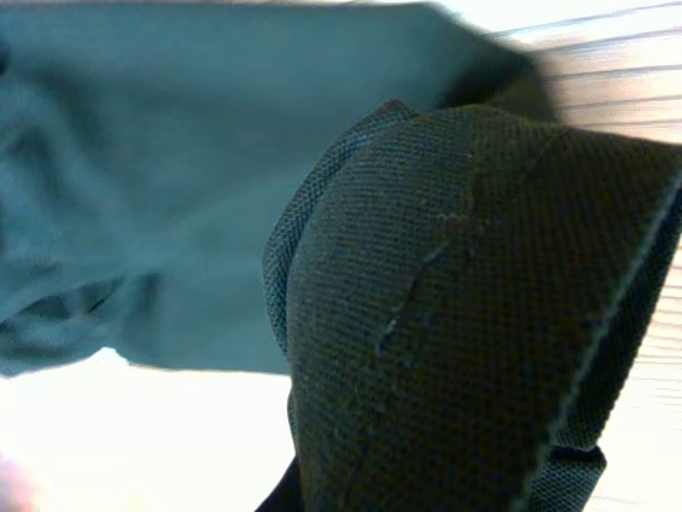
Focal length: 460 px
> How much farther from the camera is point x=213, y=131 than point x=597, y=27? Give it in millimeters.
Close to 55 mm.
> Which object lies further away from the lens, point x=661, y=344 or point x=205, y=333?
Point x=205, y=333 is the farther one.
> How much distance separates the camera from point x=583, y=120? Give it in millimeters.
Estimated at 165 mm.
